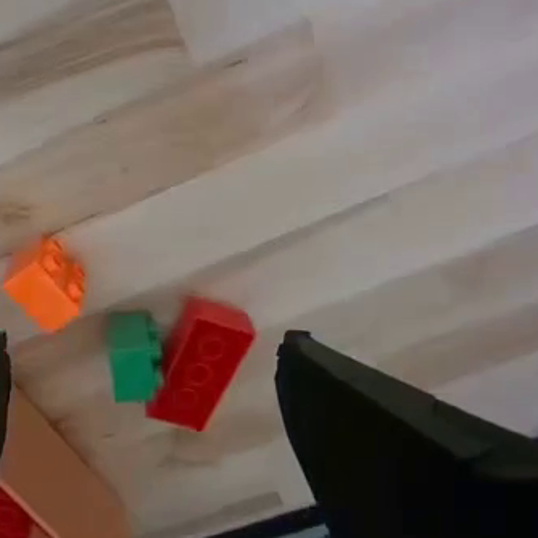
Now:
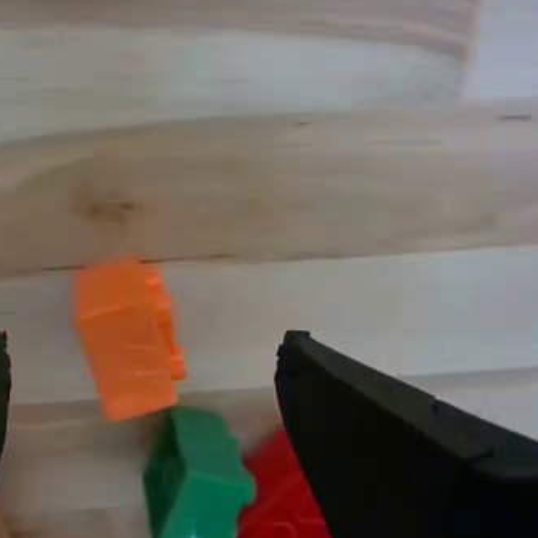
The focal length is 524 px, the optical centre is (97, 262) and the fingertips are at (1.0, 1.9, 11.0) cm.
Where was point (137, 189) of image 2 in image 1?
[26, 196]
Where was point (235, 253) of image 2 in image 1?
[100, 210]
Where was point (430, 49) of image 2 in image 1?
[158, 47]
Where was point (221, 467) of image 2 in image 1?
[135, 342]
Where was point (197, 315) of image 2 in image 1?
[98, 256]
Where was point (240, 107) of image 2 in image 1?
[61, 127]
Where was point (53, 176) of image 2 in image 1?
out of view
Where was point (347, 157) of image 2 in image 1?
[141, 128]
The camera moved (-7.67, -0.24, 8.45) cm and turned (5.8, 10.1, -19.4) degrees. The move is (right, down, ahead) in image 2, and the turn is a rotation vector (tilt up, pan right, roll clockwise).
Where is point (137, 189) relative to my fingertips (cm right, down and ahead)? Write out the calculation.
Match in image 1: (26, 196)
Lens distortion: small
Without the rotation = (26, 196) rotated by (-5.8, -10.1, 19.4) degrees = (-50, 211)
Disparity in x = -50 - 137 = -187 px
Pixels from centre = -50 - 97 = -147 px
Depth = (focal length * move right - pixels from centre * move ahead) / disparity = (524 * (-7.67) - (-147) * 8.45) / (-187) = (-4019.08 - (-1242.15)) / (-187) = -2776.93 / (-187) = 14.8 cm
Right of the camera = (x - centre x) * depth / focal length = (137 - 97) * 14.8 / 524 = 1.1 cm
Down from the camera = (y - centre y) * depth / focal length = (189 - 262) * 14.8 / 524 = -2.1 cm
From the fingertips = (right, down, depth) - fingertips = (1.1, -2.1, 14.8) - (1.0, 1.9, 11.0) = (0.1, -4.0, 3.8) cm
Between the fingers? no
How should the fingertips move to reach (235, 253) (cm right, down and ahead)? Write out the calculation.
Match in image 1: (100, 210)
Lens distortion: small
Without the rotation = (100, 210) rotated by (-5.8, -10.1, 19.4) degrees = (17, 250)
Disparity in x = 17 - 235 = -218 px
Pixels from centre = 17 - 97 = -80 px
Depth = (focal length * move right - pixels from centre * move ahead) / disparity = (524 * (-7.67) - (-80) * 8.45) / (-218) = (-4019.08 - (-676)) / (-218) = -3343.08 / (-218) = 15.3 cm
Right of the camera = (x - centre x) * depth / focal length = (235 - 97) * 15.3 / 524 = 4.0 cm
Down from the camera = (y - centre y) * depth / focal length = (253 - 262) * 15.3 / 524 = -0.3 cm
From the fingertips = (right, down, depth) - fingertips = (4.0, -0.3, 15.3) - (1.0, 1.9, 11.0) = (3.0, -2.2, 4.3) cm
Between the fingers? no
